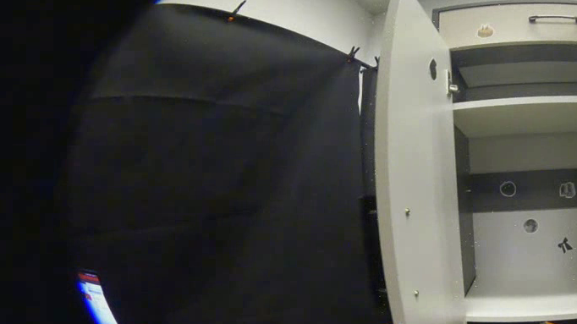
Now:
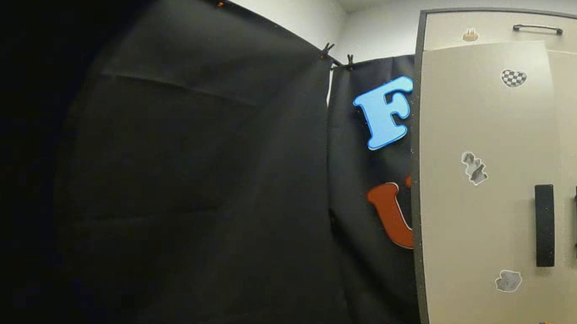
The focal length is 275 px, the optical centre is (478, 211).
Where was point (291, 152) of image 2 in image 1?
[324, 156]
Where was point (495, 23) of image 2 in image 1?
[510, 16]
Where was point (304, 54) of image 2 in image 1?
[331, 59]
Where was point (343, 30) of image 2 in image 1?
[370, 32]
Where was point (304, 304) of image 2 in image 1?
[341, 302]
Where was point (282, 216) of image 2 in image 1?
[317, 217]
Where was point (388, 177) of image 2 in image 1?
hidden
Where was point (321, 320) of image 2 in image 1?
[358, 317]
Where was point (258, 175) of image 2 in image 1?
[291, 179]
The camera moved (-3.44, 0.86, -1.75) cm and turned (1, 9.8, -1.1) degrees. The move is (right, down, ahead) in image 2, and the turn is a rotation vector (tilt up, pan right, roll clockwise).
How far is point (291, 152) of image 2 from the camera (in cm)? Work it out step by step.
Same point in image 1: (324, 156)
Lens distortion: too large to triangulate
Estimated depth ≈ 75.7 cm
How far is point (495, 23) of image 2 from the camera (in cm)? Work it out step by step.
Same point in image 1: (510, 16)
Lens distortion: too large to triangulate
Estimated depth ≈ 44.9 cm
